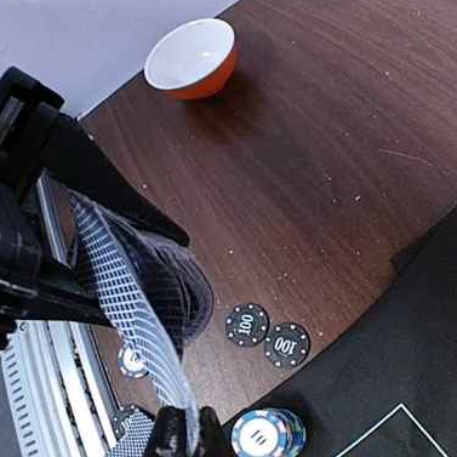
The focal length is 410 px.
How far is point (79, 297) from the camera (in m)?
0.17
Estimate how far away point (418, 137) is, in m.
0.34
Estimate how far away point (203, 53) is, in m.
0.49
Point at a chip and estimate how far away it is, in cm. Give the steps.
Position in the image: (246, 326)
Edges: (247, 304), (247, 347)
Size in pixels = 347 - 304 = 43 px
Physical size ≈ 3.7 cm
Distance from the camera = focal length * physical size / size in pixels = 410 * 3.7 / 43 = 35.3 cm
